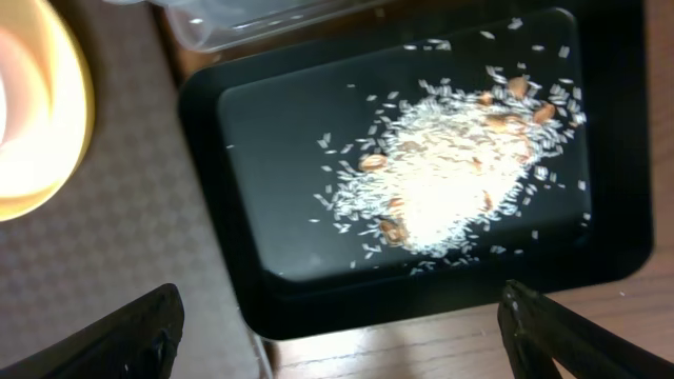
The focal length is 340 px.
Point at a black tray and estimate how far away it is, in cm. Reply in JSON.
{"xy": [263, 101], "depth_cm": 24.1}
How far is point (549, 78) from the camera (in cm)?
22.9
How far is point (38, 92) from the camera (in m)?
0.238
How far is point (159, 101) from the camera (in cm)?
24.4
